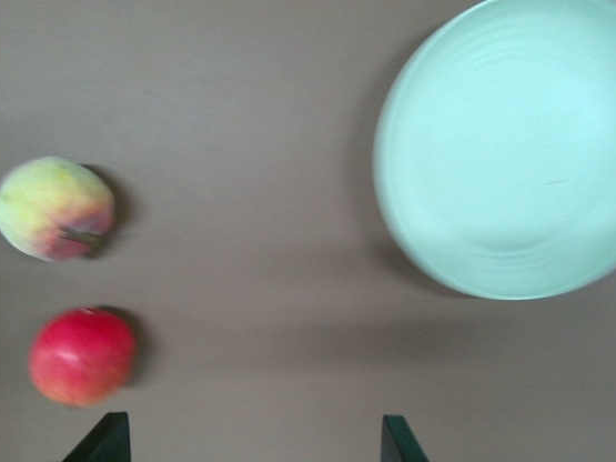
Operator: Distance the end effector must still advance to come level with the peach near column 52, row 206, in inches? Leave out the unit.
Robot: 5.9
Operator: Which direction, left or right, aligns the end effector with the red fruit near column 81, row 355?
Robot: left
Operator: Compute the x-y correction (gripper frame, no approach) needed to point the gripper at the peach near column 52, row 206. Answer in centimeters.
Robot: left: 15.3, up: 8.7
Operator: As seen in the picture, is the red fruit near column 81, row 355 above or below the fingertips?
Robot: above
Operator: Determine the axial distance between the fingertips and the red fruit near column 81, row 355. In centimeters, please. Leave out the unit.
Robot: 16.5
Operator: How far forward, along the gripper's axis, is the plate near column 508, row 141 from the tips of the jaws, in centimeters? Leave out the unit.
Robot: 19.0
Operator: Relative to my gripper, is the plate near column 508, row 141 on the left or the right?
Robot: right
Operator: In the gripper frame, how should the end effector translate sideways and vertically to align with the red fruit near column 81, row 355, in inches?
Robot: left: 5.8, down: 1.1
